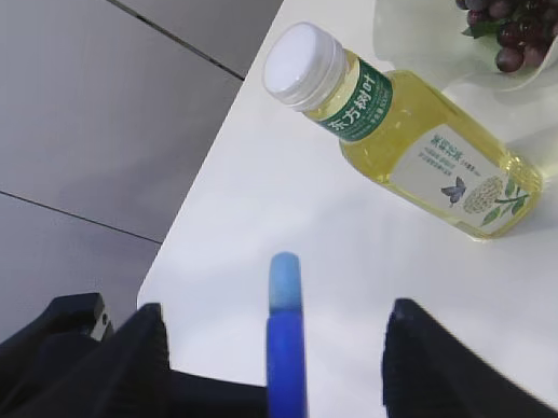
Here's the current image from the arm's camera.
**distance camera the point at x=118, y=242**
120.8 cm

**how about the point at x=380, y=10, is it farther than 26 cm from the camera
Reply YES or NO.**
YES

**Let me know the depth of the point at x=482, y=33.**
41.3 cm

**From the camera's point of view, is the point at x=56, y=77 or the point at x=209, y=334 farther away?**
the point at x=56, y=77

